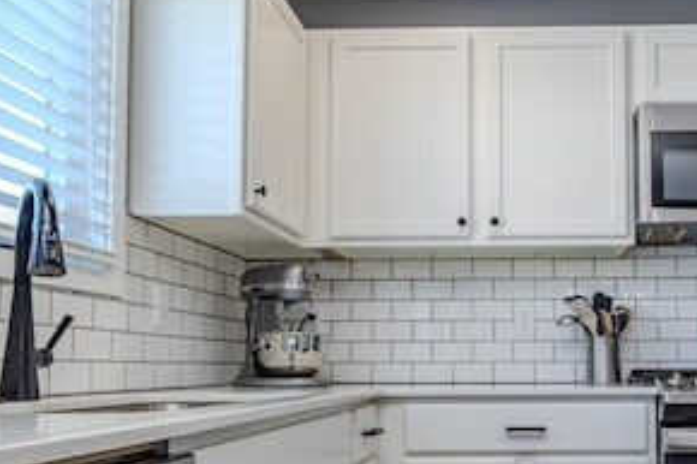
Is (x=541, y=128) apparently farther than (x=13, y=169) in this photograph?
Yes

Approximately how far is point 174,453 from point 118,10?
1.42 meters

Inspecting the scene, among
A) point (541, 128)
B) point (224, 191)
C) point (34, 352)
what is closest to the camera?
point (34, 352)

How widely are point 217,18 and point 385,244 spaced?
34.3 inches

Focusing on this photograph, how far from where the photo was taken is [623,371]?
2571mm

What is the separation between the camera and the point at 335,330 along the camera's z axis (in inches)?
113

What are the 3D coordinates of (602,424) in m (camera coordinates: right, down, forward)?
(0.76, 0.57, 2.08)

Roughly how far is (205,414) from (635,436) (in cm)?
142

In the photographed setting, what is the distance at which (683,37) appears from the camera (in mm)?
2466

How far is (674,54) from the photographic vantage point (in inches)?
97.3

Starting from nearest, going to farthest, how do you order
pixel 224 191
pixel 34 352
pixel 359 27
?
pixel 34 352 → pixel 224 191 → pixel 359 27

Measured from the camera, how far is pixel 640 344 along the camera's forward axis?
2593 millimetres

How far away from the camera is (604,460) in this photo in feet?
6.75

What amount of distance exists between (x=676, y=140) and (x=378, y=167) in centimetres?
102

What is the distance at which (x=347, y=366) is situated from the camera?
284 centimetres

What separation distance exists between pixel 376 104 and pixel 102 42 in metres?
0.91

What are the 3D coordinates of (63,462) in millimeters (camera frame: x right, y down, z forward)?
(-294, 250, 852)

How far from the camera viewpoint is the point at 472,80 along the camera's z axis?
262 centimetres

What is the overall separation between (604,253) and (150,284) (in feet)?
4.99

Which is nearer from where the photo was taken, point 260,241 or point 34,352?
point 34,352

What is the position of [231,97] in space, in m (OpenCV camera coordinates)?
(-0.29, -0.35, 2.17)

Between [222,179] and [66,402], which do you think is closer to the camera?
[66,402]

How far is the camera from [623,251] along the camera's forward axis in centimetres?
256
